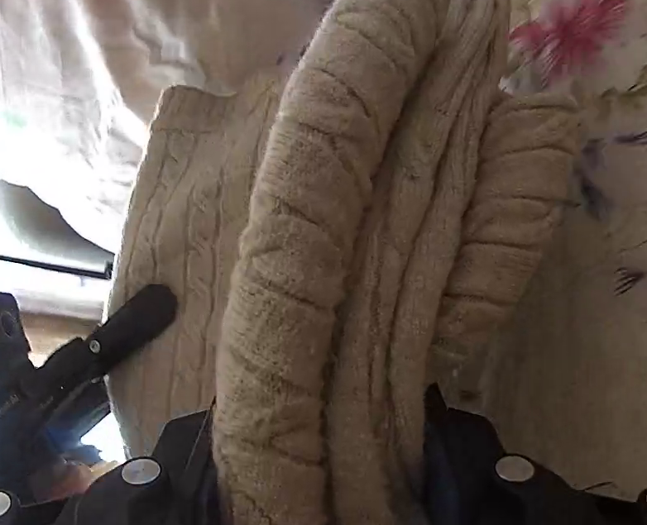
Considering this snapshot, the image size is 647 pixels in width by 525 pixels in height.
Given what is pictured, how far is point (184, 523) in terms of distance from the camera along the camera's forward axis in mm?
73

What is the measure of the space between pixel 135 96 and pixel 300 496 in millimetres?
261

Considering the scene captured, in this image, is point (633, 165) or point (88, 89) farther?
point (88, 89)

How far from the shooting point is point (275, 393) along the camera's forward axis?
0.280 feet

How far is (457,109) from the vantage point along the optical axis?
0.336 ft

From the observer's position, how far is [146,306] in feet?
0.683

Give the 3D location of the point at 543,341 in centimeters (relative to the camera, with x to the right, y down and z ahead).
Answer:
(6.8, 2.5, 14.7)

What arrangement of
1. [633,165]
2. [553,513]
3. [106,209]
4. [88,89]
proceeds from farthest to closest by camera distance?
[106,209] > [88,89] > [633,165] > [553,513]

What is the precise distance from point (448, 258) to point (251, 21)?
0.188 m

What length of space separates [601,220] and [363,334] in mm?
86

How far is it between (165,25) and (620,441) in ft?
0.858

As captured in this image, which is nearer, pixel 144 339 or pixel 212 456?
pixel 212 456

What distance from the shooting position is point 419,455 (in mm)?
94

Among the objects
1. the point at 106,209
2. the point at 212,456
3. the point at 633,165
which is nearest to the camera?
the point at 212,456

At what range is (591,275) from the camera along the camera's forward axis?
0.134 metres

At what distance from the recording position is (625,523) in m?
0.066

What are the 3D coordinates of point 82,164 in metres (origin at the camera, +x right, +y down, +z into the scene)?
(-0.190, -0.076, 0.365)

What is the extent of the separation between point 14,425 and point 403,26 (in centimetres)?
21.2

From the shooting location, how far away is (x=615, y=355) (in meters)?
0.122

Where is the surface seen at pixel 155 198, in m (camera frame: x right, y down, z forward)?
(-0.078, -0.029, 0.227)

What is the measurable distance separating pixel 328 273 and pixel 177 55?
8.32 inches

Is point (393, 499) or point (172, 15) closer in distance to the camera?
point (393, 499)

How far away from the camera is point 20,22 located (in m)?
0.228
